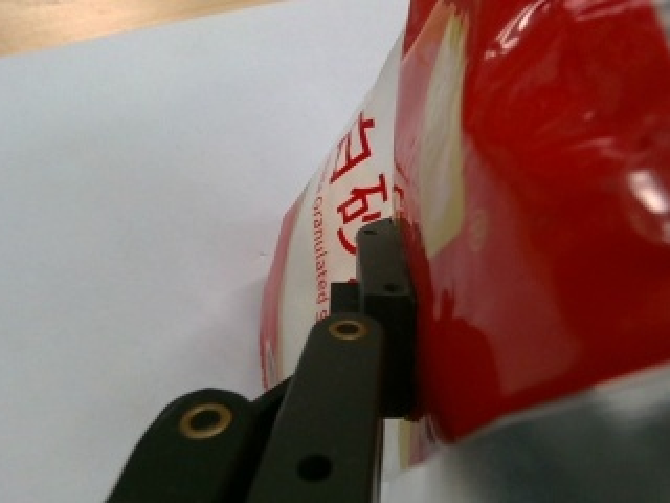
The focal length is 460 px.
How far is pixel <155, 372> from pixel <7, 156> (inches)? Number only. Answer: 5.0
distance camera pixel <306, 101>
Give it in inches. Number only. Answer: 11.2
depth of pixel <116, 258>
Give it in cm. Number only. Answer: 20.9
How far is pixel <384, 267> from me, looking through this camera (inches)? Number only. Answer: 3.6
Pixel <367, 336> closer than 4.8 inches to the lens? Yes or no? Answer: Yes
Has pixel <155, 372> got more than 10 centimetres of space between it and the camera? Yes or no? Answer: Yes
